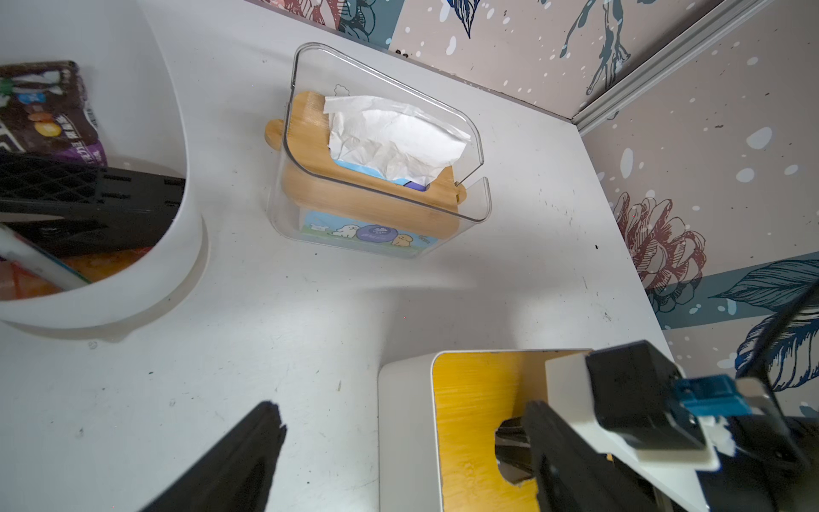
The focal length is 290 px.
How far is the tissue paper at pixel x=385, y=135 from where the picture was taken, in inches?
It's 9.3 in away.
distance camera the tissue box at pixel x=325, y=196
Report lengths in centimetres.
The tissue box at pixel x=325, y=196 sits about 21.5 cm away.
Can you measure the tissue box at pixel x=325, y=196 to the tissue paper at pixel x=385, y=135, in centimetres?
7.0 cm
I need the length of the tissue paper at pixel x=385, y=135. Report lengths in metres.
Somewhere around 0.117 m.
